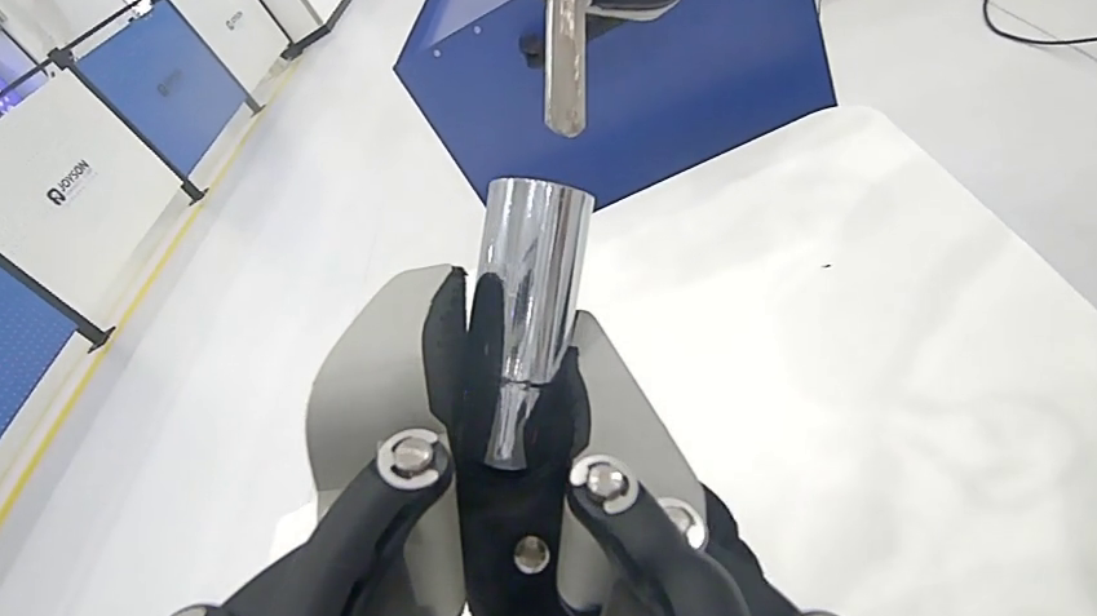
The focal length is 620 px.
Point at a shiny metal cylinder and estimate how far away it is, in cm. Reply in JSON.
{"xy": [532, 242], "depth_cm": 11.4}
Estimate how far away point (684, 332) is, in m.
0.493
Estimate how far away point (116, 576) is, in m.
1.745
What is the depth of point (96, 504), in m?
2.094
